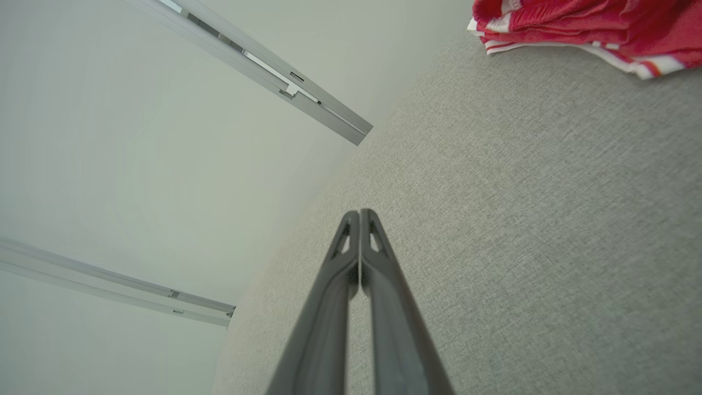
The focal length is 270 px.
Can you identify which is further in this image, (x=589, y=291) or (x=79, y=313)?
(x=79, y=313)

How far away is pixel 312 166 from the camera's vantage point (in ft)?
2.665

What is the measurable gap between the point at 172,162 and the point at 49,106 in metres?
0.316

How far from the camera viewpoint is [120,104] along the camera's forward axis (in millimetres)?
676

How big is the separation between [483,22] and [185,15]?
0.636 meters

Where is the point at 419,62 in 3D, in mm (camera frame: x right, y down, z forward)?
(171, -322, 652)

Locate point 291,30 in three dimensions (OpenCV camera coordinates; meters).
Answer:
(-0.127, -0.368, 0.602)

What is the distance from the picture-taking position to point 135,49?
0.604 metres

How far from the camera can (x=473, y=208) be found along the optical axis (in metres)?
0.194

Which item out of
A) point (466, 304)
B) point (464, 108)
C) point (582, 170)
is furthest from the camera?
point (464, 108)

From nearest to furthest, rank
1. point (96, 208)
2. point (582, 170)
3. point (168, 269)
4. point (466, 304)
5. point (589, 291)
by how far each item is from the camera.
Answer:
point (589, 291)
point (582, 170)
point (466, 304)
point (96, 208)
point (168, 269)

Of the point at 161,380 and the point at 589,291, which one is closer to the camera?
the point at 589,291

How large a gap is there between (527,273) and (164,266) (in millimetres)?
1229

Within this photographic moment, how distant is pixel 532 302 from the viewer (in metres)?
0.142

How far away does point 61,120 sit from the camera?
2.256ft

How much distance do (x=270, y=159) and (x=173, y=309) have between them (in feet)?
2.757

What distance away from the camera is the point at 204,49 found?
61.5cm

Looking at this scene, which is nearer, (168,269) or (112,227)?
(112,227)

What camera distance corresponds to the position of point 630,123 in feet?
0.448

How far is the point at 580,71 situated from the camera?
17.2cm

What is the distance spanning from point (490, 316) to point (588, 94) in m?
0.148

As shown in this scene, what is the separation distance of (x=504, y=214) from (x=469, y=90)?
141 mm

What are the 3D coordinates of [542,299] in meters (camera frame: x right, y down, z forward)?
(0.101, 0.054, 0.138)
